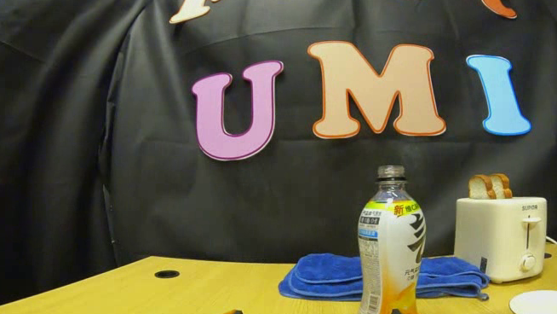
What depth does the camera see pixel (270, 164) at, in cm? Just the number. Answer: 73.3
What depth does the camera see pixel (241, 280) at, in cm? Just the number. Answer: 52.1
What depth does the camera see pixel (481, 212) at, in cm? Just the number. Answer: 39.2
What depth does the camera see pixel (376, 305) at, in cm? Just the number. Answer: 21.2
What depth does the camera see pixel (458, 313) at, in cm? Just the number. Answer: 25.5
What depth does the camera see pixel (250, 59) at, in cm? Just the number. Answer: 82.2
